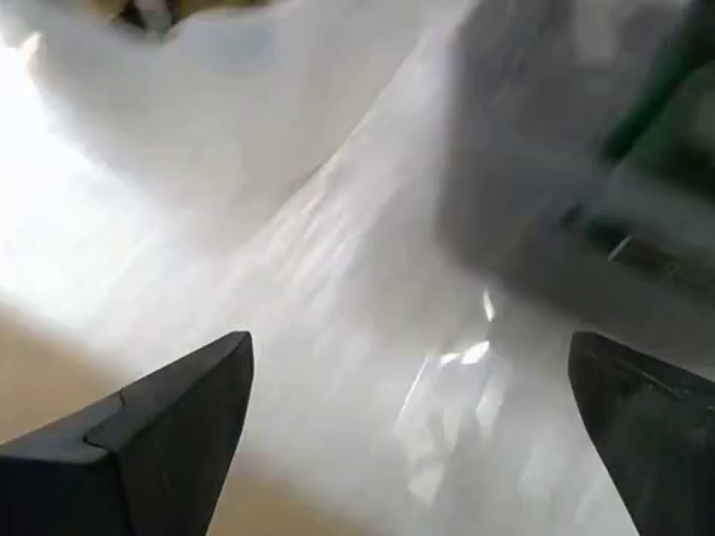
Query: The spot at column 231, row 271 vs the spot at column 581, row 79: is the first one nearer the camera? True or false?
Result: True
Query: In terms of depth, which comes first from the camera: the spot at column 638, row 164 or the spot at column 192, row 259?
Result: Should be the spot at column 638, row 164.
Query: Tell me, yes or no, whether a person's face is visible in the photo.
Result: No, no face is visible.
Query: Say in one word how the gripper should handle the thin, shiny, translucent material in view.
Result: Gently
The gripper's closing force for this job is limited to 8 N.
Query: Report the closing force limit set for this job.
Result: 8 N
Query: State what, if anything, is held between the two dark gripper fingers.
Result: Nothing clearly held
